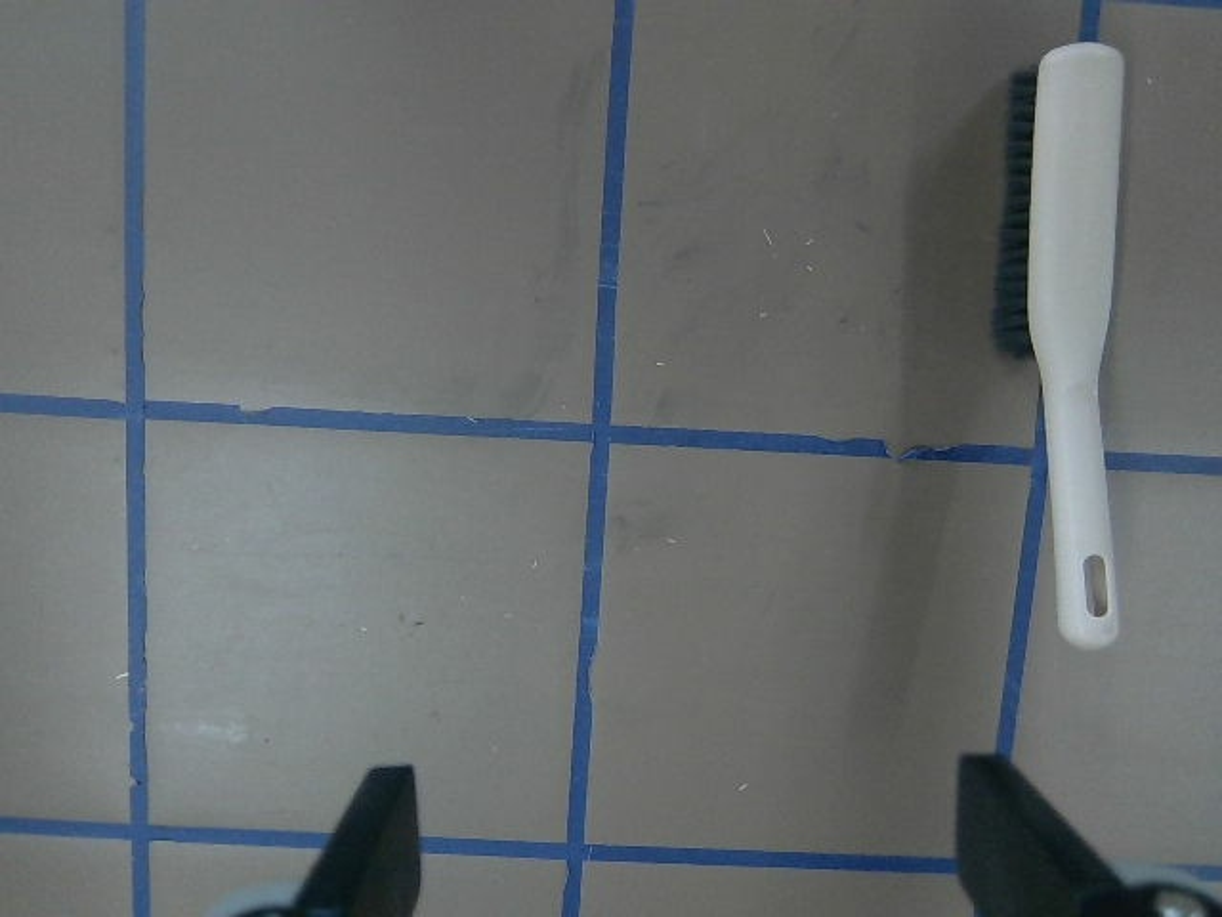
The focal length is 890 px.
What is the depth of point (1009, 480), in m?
0.47
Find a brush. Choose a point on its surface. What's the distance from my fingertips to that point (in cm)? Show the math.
Where the fingertips would meet: at (680, 780), depth ≈ 16.0 cm
Brush: at (1062, 142), depth ≈ 40.1 cm
Forward = object depth - fingertip depth = 40.1 - 16.0 = 24.1 cm
Right of the fingertips ≈ 19.2 cm
Down from the fingertips ≈ -20.3 cm
Total distance = √(forward² + right² + down²) = √(24.1² + 19.2² + (-20.3)²) = 36.9 cm
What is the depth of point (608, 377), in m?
0.46
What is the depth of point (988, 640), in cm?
48.7
